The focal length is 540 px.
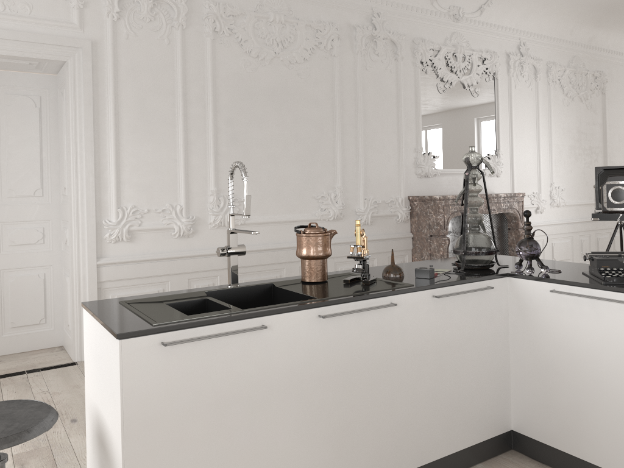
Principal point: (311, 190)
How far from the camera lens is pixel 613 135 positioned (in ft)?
28.4

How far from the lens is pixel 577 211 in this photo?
26.5 ft

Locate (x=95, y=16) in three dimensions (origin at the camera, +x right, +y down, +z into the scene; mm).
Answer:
(-1783, -1443, 4447)

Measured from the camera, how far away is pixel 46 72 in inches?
186

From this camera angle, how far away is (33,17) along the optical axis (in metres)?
4.19

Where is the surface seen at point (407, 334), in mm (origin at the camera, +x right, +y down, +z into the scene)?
(412, 620, 2329)

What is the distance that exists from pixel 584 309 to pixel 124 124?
12.2 feet

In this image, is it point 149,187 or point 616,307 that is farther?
point 149,187

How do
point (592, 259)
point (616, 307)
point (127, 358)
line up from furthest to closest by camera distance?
point (592, 259) > point (616, 307) > point (127, 358)

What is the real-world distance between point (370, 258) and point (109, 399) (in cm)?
433

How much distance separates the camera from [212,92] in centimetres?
495

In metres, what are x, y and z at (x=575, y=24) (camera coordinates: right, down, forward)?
(3.87, -2.45, 7.90)

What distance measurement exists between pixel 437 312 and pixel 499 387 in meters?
0.59

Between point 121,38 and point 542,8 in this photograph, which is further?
point 542,8

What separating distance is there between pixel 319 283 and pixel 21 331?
132 inches

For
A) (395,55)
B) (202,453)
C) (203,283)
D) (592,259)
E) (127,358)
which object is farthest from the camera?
(395,55)

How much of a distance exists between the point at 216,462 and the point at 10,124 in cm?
384

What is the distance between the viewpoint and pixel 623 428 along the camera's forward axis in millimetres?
2228

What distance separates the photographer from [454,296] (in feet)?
8.16

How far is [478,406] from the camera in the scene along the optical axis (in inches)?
101

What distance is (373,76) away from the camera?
19.7 ft

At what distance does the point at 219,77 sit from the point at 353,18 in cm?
177
